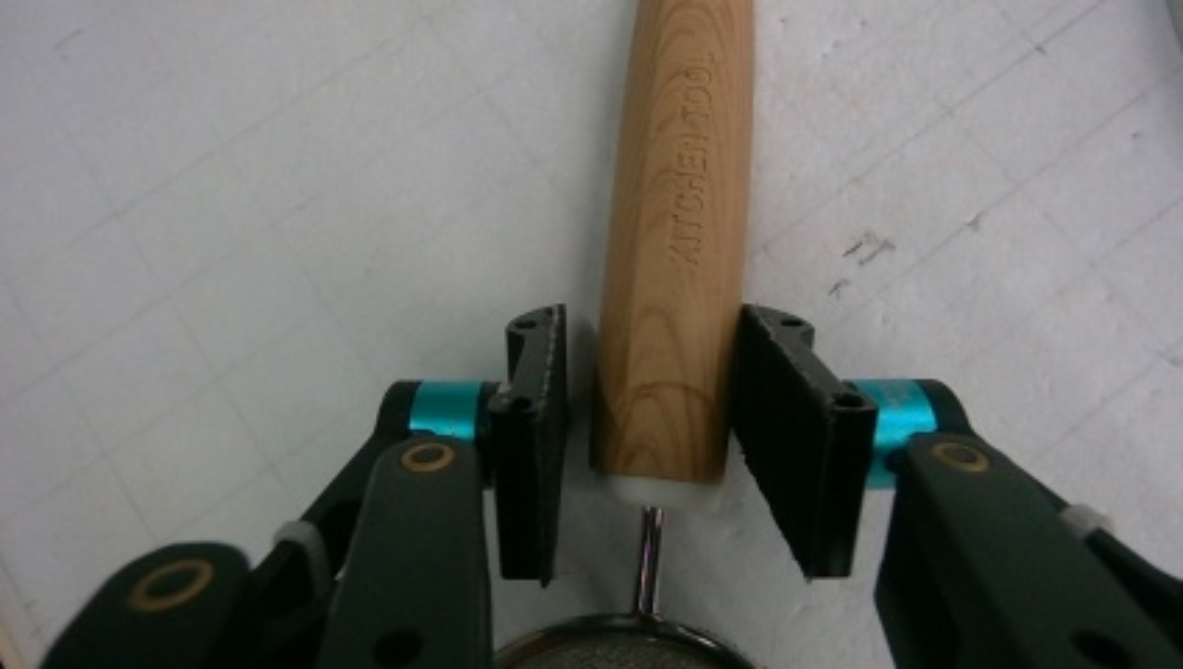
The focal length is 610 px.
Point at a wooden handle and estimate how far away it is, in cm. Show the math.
Location: (684, 157)
Opposite edges: (612, 232), (742, 244)
Span in the image = √((742 − 612)² + (244 − 232)²) = 131 px
True span ≈ 2.0 cm
Distance from the camera = focal length × true span ÷ span in the image = 610 × 2.0 ÷ 131 = 9.3 cm
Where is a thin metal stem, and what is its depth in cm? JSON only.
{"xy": [654, 517], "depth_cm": 9.9}
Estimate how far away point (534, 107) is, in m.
0.121
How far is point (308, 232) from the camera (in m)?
0.117
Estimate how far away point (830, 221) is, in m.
0.115
